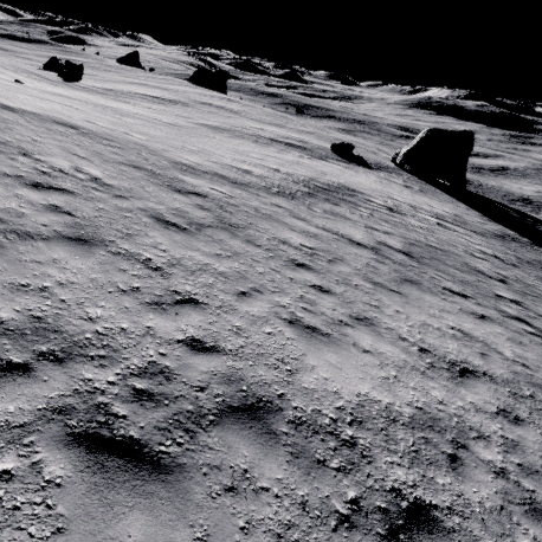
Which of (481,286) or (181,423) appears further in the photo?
(481,286)

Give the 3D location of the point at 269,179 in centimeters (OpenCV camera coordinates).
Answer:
(-12, -450, 1801)

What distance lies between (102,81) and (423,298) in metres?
60.6

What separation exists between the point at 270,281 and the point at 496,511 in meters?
5.06

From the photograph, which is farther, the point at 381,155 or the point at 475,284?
the point at 381,155

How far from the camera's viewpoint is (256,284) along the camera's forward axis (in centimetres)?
801

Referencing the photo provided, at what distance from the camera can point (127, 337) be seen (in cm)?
513

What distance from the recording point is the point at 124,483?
3.65 meters

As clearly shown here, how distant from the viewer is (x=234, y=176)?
52.8ft

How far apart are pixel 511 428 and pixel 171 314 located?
6228mm

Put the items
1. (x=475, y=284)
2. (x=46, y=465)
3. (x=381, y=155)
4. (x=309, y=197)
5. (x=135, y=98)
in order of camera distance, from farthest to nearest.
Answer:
(x=381, y=155), (x=135, y=98), (x=309, y=197), (x=475, y=284), (x=46, y=465)

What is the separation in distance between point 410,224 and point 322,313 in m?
13.3

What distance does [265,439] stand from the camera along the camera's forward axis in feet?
15.8

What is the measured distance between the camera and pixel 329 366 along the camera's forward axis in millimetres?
6586

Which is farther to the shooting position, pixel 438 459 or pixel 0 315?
pixel 438 459

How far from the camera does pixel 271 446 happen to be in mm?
4778

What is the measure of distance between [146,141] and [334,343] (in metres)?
13.3

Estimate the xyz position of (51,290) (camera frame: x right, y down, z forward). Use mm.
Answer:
(-3094, 260, 5178)

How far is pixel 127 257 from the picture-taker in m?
6.76

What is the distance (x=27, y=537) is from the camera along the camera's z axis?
2986mm

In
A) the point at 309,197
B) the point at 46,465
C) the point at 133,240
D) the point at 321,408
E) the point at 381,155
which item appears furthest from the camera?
the point at 381,155

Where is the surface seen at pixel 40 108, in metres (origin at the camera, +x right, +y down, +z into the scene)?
(-9.49, -6.71, 14.34)

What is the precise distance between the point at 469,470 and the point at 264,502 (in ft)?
11.1
